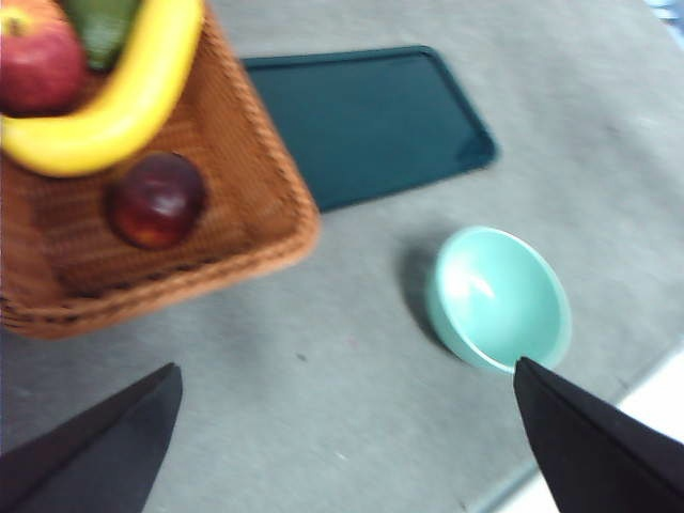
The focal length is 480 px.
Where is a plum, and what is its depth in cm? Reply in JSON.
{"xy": [156, 199], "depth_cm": 29.4}
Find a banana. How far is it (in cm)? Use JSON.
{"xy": [108, 102], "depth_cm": 32.6}
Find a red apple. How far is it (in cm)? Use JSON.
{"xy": [37, 64], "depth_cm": 29.7}
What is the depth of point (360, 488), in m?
0.335
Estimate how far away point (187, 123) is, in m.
0.394
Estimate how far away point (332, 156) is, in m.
0.443
